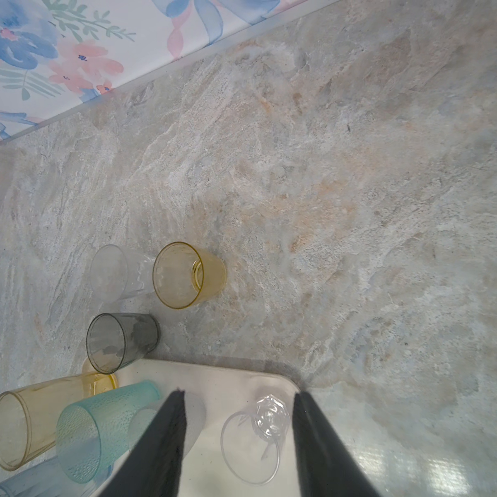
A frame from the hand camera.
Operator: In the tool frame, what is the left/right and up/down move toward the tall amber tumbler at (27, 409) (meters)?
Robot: The alignment correction needed for the tall amber tumbler at (27, 409) in the gripper's frame is 0.261 m to the left and 0.223 m down.
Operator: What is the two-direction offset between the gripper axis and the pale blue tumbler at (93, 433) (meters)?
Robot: The sideways and vertical offset from the gripper's axis to the pale blue tumbler at (93, 433) is 0.170 m to the left and 0.226 m down.
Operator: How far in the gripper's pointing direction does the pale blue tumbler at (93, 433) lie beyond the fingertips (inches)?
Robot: Around 5.1 in to go.
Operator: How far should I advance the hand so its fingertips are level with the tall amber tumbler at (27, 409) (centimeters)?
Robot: Roughly 15.4 cm ahead of the tips.
